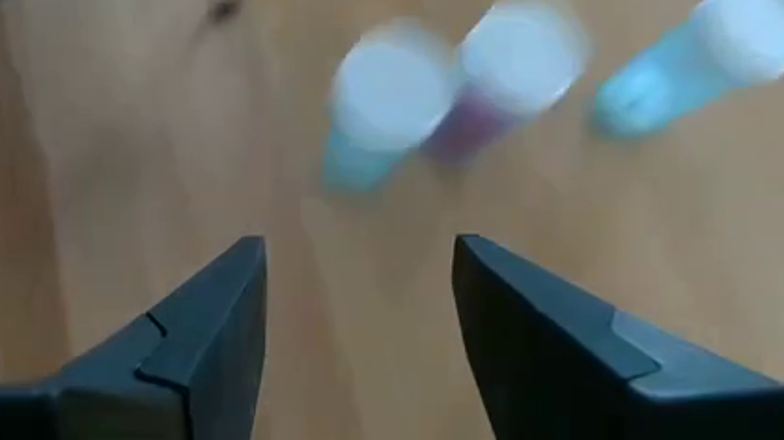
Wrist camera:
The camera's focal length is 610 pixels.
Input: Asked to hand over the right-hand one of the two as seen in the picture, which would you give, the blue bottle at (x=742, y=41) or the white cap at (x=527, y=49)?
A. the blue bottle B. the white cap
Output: A
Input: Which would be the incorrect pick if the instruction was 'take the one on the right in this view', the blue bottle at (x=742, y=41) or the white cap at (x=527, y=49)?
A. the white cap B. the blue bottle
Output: A
